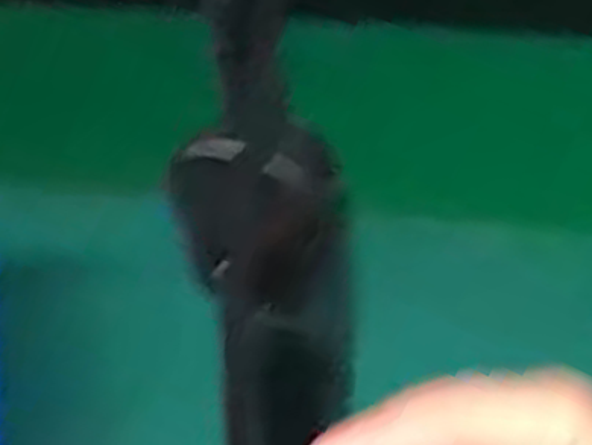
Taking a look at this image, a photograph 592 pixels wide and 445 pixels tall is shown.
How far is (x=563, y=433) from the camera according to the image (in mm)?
165

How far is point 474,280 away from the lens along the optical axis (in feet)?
1.88

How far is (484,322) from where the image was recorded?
578mm

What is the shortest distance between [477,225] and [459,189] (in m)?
0.02

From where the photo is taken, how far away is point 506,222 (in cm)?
57.0

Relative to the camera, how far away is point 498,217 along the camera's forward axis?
22.41 inches

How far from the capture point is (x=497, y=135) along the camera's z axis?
579mm

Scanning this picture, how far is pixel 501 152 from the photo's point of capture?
1.892 feet

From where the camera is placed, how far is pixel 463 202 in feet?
1.86

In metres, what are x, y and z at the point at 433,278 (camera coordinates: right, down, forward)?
(0.069, 0.028, 0.571)

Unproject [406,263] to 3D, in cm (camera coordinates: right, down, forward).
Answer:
(5.5, 2.0, 56.8)

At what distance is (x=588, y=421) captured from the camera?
0.17 metres

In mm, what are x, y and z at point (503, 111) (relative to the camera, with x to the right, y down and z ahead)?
(106, -56, 584)

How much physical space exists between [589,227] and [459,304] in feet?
0.25
